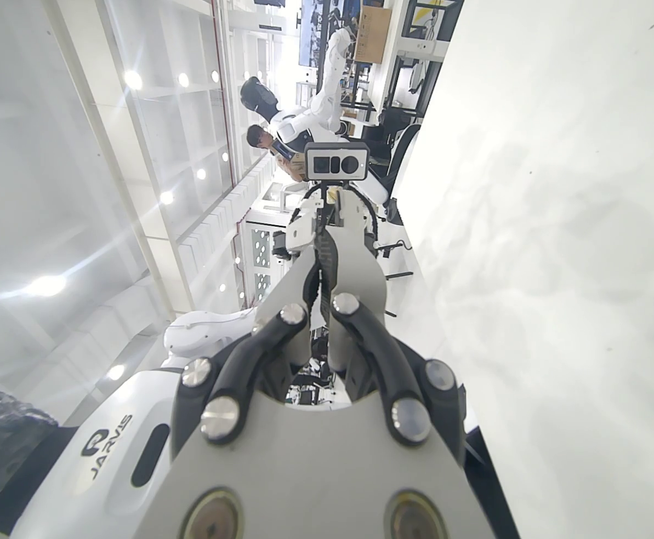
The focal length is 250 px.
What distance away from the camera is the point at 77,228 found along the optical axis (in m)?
3.080

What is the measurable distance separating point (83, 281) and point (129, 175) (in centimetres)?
149.4

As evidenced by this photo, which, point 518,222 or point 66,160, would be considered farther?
point 66,160

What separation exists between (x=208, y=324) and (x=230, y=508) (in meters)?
0.567

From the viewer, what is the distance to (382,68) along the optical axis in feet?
3.933

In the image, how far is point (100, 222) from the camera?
329.3 centimetres

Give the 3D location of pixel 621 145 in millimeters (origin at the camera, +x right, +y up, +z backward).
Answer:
(173, 72, -129)

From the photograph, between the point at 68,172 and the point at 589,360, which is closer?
the point at 589,360

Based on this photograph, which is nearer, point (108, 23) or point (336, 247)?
point (336, 247)

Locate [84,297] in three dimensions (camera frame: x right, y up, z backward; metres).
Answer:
(-3.164, -0.342, -3.382)

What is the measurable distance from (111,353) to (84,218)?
6.292 feet

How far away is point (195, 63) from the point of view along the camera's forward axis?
3.677 metres

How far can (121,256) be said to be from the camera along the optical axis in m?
3.649

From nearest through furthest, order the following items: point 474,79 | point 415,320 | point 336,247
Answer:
point 336,247
point 474,79
point 415,320

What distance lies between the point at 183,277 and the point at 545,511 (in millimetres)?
4416

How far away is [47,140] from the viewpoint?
261.5 centimetres

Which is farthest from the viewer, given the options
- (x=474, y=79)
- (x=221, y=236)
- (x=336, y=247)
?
(x=221, y=236)

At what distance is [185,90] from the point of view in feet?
11.857

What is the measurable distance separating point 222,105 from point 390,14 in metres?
4.302

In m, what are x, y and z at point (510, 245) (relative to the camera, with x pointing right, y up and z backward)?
(0.164, 0.022, -0.210)

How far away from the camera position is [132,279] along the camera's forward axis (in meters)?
3.910

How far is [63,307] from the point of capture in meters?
3.179

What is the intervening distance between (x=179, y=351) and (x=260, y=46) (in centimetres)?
555.5
